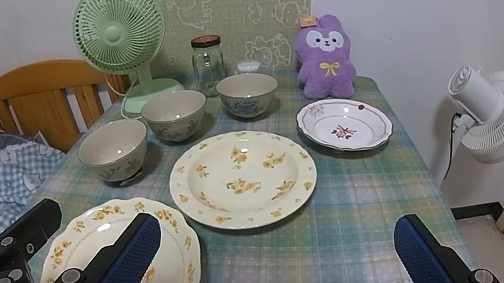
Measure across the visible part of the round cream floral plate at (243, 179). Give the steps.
Actual span ~ 20.5 cm
Edges: (169, 187), (317, 174)
Span in pixels = sqrt((317 - 169)**2 + (187 - 174)**2) = 149 px
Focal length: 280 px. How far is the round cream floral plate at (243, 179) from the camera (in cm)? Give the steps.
Depth = focal length * actual span / span in pixels = 280 * 20.5 / 149 = 38.5 cm
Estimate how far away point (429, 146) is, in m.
0.92
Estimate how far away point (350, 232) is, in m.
0.34
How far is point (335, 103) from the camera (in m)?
0.57
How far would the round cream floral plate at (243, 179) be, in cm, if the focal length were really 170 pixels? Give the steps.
Depth = focal length * actual span / span in pixels = 170 * 20.5 / 149 = 23.4 cm
